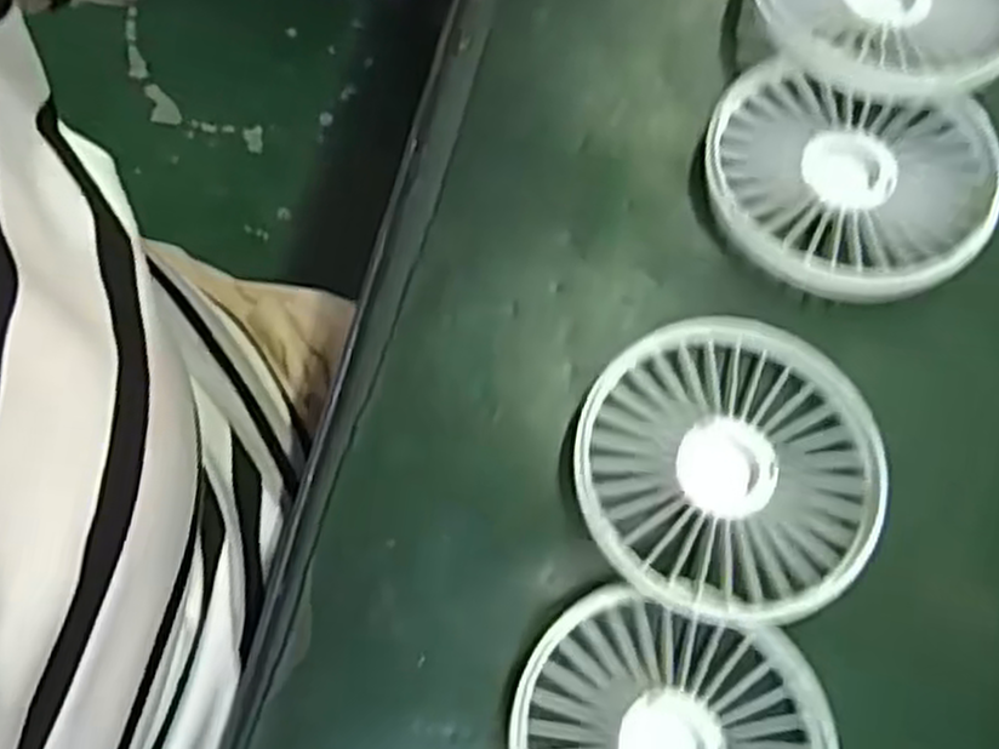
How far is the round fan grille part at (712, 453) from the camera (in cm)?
29.0
